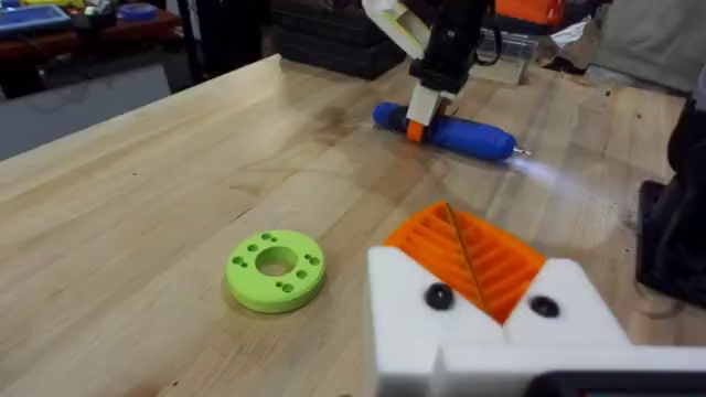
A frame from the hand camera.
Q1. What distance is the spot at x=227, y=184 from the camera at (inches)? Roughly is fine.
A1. That's 19 in.

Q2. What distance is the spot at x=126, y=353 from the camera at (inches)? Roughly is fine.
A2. That's 12 in.

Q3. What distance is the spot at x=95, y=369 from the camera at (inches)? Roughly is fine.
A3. That's 12 in.

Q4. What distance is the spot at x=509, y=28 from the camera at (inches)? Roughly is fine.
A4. That's 30 in.

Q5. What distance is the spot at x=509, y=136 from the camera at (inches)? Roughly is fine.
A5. That's 21 in.

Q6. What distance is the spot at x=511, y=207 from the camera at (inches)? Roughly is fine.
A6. That's 19 in.

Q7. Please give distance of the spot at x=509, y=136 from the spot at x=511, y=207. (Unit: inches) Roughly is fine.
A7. About 5 in.

